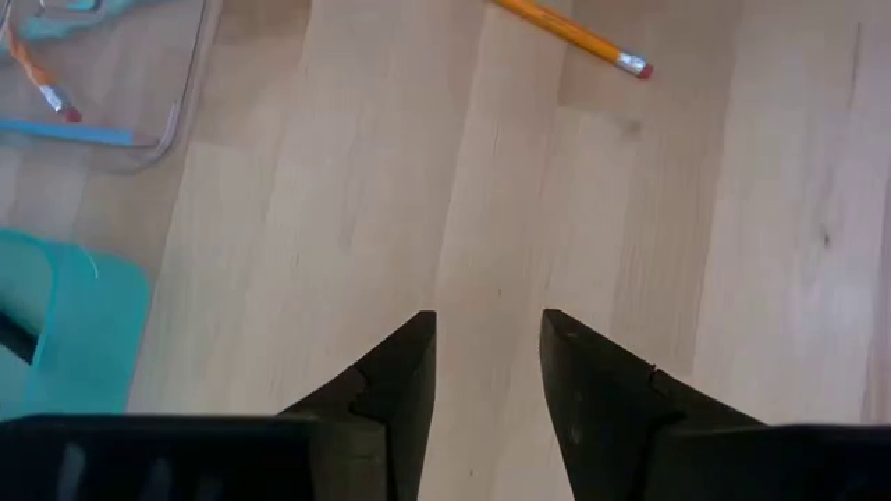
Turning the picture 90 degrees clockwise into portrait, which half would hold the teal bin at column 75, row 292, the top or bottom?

top

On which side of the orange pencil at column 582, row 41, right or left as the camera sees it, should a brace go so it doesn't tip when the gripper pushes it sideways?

right

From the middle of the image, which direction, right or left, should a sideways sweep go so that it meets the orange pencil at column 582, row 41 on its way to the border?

right

